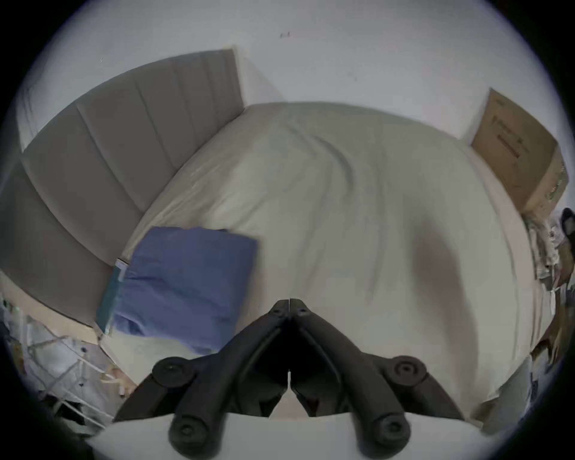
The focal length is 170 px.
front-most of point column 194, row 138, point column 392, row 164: Point column 392, row 164.
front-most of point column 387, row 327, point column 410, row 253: Point column 387, row 327.
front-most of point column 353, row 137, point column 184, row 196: Point column 184, row 196.
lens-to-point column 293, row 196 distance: 32 centimetres.
